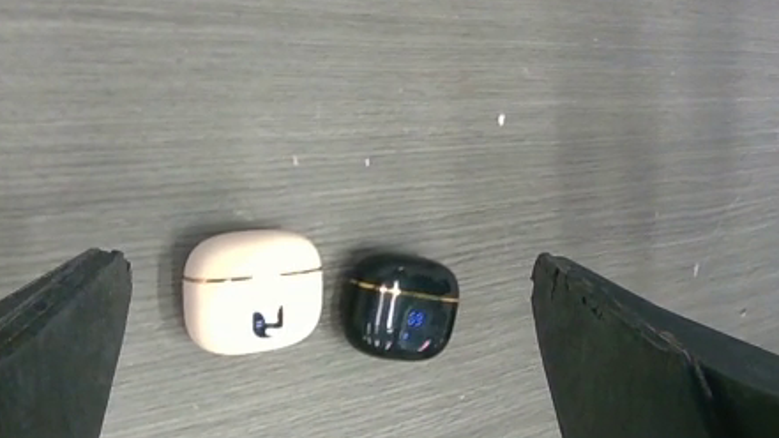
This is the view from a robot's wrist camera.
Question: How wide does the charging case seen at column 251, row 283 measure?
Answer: Somewhere near 2.0 in.

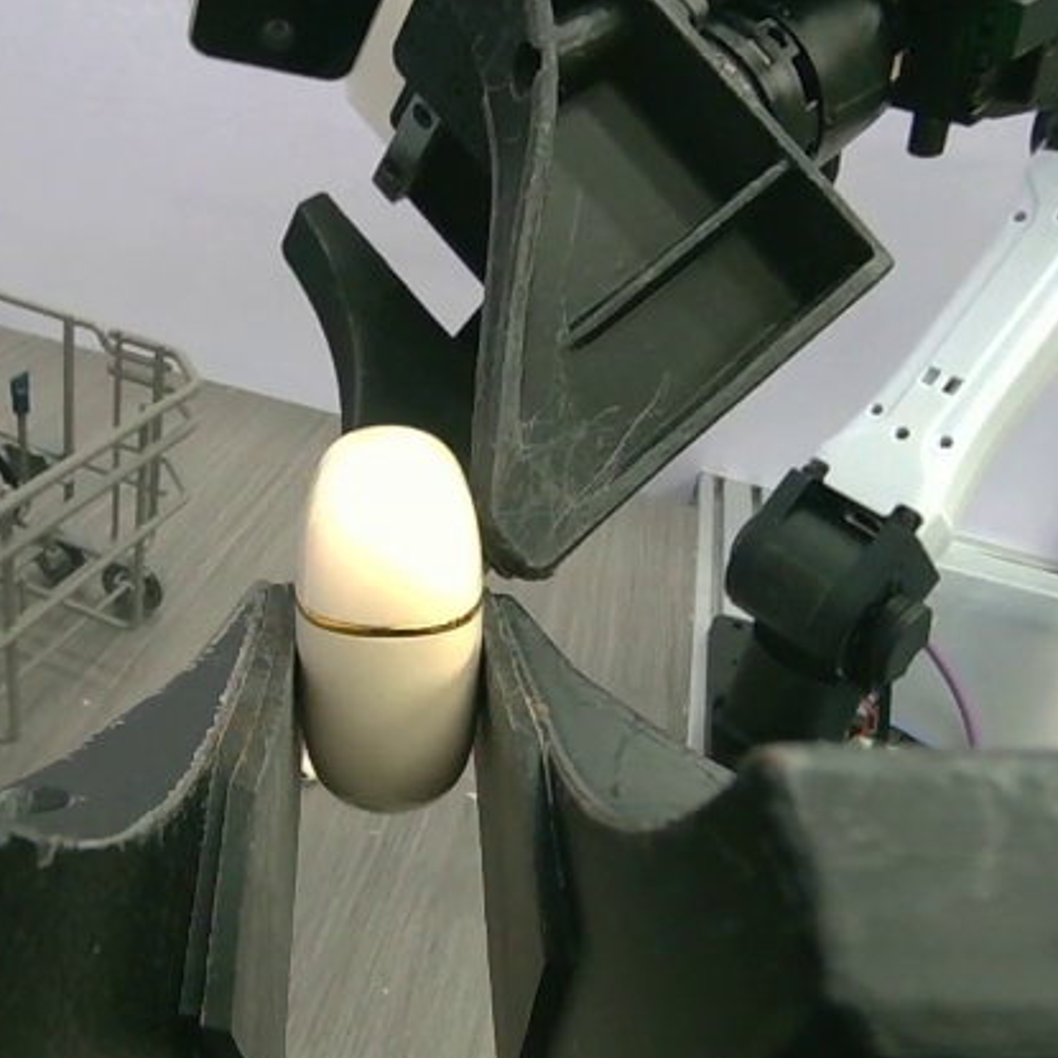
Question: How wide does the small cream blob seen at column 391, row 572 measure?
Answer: Somewhere near 0.9 in.

